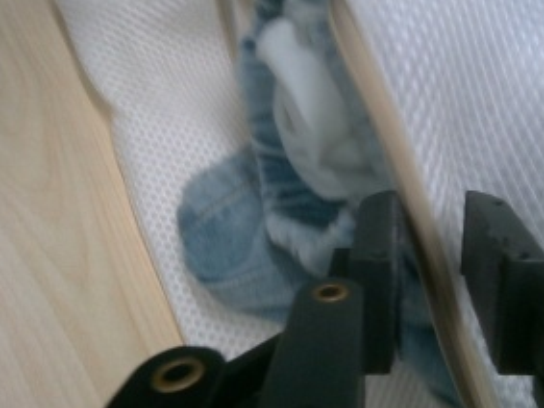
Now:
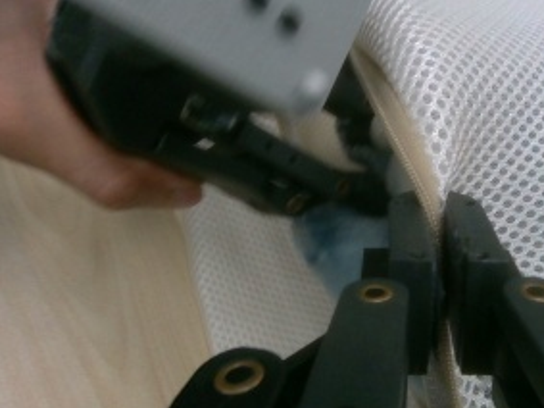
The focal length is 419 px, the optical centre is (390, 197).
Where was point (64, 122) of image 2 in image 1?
out of view
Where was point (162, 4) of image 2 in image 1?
out of view
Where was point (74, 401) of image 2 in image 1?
[22, 326]
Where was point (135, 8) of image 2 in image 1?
out of view
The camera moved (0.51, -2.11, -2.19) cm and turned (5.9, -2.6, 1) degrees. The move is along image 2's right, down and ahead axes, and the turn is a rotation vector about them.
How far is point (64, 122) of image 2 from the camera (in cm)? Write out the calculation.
Same point in image 1: out of view, so can't triangulate
Depth ≈ 12.0 cm
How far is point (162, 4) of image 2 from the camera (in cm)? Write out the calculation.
Same point in image 1: out of view, so can't triangulate
Depth ≈ 8.7 cm
